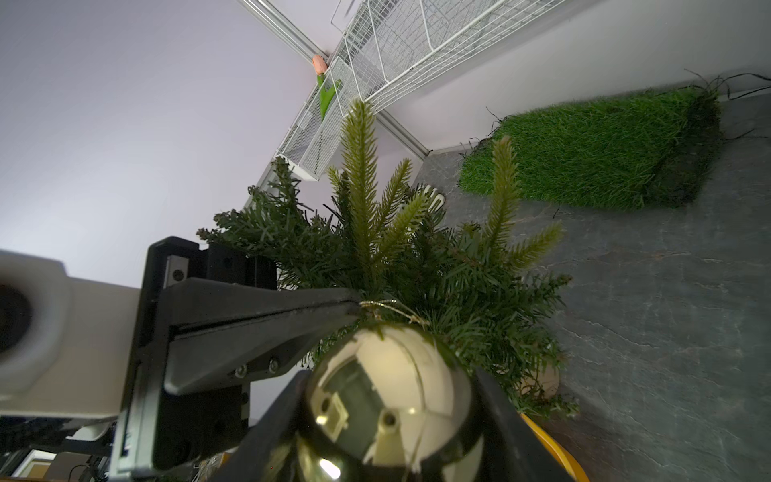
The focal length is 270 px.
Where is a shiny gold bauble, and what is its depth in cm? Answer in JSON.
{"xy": [392, 424], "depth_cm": 6.6}
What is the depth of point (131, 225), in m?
0.64
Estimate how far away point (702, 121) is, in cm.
30.8
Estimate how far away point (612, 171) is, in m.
0.35
